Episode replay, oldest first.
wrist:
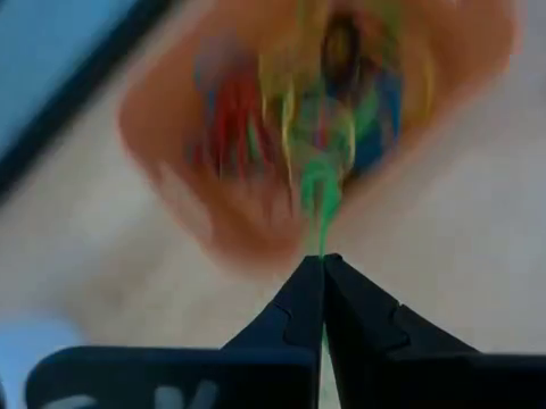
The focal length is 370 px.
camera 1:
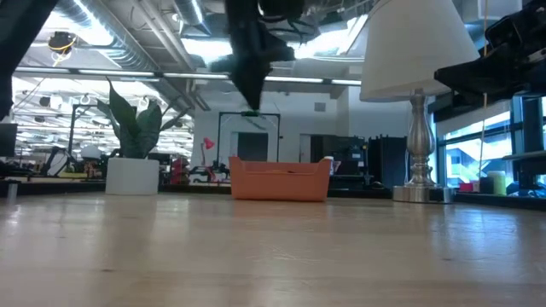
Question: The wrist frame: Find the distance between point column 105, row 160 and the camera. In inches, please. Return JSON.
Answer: {"result_in": 12.0}

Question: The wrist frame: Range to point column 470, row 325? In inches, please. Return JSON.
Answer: {"result_in": 9.6}

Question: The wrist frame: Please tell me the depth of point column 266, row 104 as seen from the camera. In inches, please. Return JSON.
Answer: {"result_in": 10.0}

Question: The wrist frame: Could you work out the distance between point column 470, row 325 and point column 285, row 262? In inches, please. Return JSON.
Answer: {"result_in": 5.2}

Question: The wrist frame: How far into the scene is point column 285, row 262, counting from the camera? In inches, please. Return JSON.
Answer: {"result_in": 10.5}

